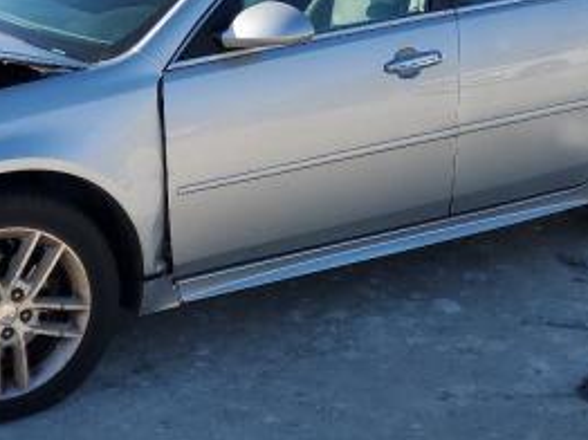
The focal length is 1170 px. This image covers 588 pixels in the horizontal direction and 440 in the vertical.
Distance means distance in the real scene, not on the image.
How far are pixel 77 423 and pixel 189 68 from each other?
3.72ft

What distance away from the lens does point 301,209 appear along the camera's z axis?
3896 mm

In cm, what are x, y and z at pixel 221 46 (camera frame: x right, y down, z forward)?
(-23, -55, 367)

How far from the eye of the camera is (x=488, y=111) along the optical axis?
425 cm

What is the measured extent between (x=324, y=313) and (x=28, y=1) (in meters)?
1.57

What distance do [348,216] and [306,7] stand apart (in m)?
0.73

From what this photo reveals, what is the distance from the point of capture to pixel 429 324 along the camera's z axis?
13.7 feet

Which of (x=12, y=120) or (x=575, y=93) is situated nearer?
(x=12, y=120)

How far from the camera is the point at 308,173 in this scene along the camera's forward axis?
3.86 m

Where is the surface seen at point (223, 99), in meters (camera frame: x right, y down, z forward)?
(-0.22, -0.38, 3.63)

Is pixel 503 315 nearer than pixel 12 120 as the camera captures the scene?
No

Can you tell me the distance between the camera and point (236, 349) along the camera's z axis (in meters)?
3.99

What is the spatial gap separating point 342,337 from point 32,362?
1099 mm

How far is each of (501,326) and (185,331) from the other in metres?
1.10

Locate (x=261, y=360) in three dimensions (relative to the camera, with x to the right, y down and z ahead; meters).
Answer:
(-0.11, 0.46, 3.91)

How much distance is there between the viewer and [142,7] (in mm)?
3786

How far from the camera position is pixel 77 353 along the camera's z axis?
3.55 metres

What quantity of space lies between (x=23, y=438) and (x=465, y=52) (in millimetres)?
2004

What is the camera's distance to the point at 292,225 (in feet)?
12.8

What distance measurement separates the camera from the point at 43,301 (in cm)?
347

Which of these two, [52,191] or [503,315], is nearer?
[52,191]
